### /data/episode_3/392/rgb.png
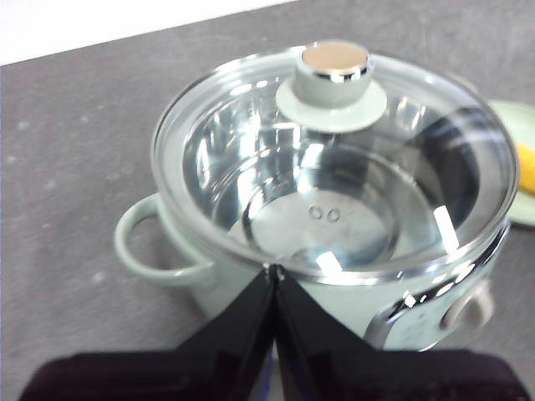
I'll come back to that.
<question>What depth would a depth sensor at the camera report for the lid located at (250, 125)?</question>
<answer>13.1 inches</answer>
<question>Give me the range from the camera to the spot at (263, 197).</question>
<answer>12.8 inches</answer>
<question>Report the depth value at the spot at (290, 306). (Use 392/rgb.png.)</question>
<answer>3.9 inches</answer>
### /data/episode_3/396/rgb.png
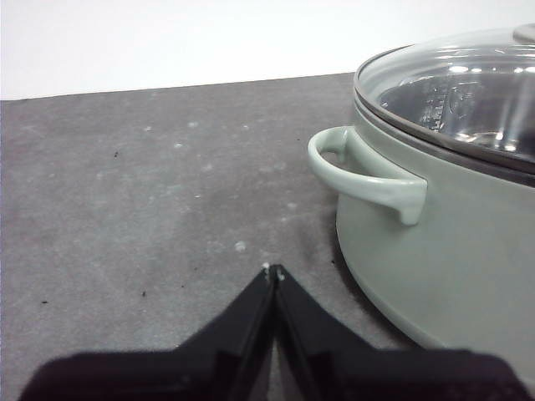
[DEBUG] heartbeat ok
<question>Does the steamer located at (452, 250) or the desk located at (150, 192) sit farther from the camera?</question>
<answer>the desk</answer>
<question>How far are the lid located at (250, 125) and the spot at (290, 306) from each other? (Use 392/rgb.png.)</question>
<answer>9.9 inches</answer>
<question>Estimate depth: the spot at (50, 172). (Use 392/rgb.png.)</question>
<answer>17.8 inches</answer>
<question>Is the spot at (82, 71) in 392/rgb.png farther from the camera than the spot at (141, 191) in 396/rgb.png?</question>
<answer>yes</answer>
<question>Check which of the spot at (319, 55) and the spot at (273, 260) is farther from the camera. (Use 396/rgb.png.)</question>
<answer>the spot at (319, 55)</answer>
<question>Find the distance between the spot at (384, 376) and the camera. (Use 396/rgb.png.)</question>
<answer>2.1 inches</answer>
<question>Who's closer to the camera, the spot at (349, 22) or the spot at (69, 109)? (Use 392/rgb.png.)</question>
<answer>the spot at (69, 109)</answer>
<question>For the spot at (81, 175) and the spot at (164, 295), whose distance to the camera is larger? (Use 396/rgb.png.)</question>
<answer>the spot at (81, 175)</answer>
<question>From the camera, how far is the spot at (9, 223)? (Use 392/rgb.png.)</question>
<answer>15.7 inches</answer>
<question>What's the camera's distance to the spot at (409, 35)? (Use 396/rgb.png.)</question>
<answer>29.4 inches</answer>
